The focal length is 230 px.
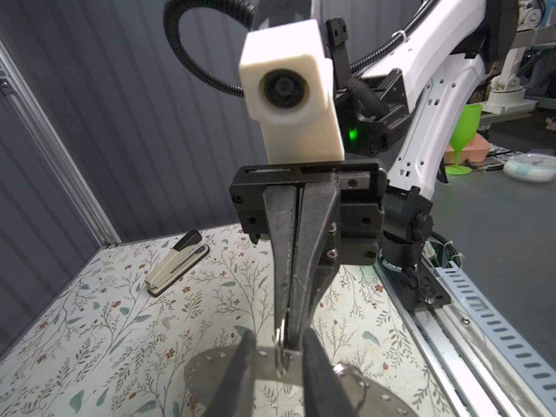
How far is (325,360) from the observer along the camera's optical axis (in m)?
0.076

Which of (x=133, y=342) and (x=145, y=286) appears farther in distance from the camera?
(x=145, y=286)

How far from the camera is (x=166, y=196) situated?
70.3 centimetres

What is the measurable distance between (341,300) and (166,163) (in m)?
0.557

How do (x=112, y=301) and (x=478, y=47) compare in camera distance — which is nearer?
(x=478, y=47)

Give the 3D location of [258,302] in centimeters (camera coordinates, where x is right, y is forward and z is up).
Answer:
(-3.6, 43.3, -16.2)

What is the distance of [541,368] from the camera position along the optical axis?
11.04 inches

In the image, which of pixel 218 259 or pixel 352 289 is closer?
pixel 352 289

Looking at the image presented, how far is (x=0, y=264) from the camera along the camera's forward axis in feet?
1.568

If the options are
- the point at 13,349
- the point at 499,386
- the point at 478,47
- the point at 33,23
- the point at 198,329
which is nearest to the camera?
the point at 499,386

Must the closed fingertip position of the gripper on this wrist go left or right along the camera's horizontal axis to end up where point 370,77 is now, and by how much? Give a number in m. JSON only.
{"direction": "right", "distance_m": 0.104}

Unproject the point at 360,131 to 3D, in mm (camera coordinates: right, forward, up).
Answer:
(80, 228, 70)

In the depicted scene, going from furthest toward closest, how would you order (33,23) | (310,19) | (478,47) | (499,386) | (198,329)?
1. (33,23)
2. (198,329)
3. (478,47)
4. (499,386)
5. (310,19)

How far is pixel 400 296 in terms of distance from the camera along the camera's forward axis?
1.262 ft

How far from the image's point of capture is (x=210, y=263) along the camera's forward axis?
54.8 cm

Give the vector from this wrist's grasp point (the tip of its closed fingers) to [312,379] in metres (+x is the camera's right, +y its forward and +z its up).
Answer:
(0.011, -0.026, 0.004)

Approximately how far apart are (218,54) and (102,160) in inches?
16.43

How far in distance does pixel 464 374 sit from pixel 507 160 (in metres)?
0.613

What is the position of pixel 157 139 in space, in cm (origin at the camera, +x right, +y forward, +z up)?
(-32.0, 62.4, 17.2)

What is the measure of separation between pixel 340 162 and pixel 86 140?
0.732 m

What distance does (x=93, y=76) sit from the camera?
1.810 feet

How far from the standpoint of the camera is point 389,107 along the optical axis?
0.754ft

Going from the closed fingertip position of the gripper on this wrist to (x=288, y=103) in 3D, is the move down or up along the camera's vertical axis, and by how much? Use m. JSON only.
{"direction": "up", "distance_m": 0.098}

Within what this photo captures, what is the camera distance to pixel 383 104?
224mm

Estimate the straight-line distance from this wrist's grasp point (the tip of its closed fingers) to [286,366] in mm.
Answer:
13

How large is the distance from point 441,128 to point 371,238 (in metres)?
0.281

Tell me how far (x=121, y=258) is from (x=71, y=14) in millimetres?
531
